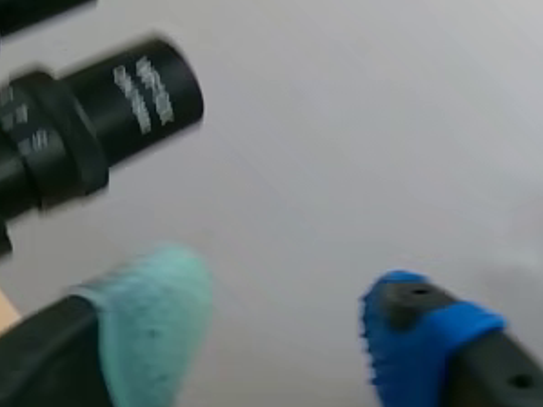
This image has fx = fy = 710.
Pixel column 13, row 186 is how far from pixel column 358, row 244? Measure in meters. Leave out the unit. 1.004
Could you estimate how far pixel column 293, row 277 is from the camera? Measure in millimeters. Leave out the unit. 1209
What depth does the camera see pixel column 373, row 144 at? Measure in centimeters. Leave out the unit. 106.7
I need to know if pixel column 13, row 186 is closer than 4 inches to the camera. no
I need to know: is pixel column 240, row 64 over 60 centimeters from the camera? yes
